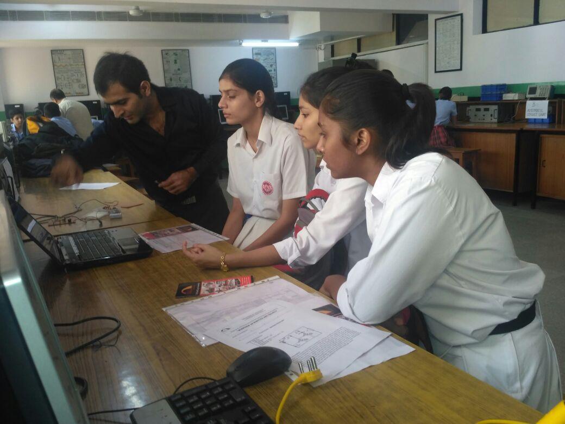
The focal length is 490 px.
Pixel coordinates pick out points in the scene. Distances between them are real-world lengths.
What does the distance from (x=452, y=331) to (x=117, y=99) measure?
5.48ft

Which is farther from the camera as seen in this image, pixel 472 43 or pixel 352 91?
pixel 472 43

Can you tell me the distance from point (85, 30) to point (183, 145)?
7746mm

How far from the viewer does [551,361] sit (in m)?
1.14

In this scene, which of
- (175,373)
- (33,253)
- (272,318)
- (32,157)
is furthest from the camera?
(32,157)

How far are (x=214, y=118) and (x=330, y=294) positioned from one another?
1399 millimetres

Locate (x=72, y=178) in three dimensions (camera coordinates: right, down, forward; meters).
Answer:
(-0.97, -0.15, 2.27)

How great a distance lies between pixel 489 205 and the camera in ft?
3.47

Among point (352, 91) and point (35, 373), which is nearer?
point (35, 373)

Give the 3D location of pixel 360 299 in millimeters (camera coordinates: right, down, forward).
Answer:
(161, 180, 1018)

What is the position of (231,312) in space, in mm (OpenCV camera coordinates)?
(-117, 229, 1121)

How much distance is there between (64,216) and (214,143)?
0.77 m

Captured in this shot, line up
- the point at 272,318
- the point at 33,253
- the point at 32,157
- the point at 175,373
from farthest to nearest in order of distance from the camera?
the point at 32,157 → the point at 33,253 → the point at 272,318 → the point at 175,373

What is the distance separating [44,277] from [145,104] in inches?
41.0

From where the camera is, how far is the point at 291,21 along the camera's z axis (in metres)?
10.2

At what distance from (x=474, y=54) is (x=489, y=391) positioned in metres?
7.58

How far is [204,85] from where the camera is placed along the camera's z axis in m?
11.0

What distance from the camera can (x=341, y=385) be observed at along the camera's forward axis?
2.70 ft

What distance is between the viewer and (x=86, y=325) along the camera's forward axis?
1.11 metres

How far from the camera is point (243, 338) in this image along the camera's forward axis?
100 centimetres

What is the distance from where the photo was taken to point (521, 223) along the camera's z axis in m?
4.52

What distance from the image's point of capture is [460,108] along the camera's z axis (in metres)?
7.31
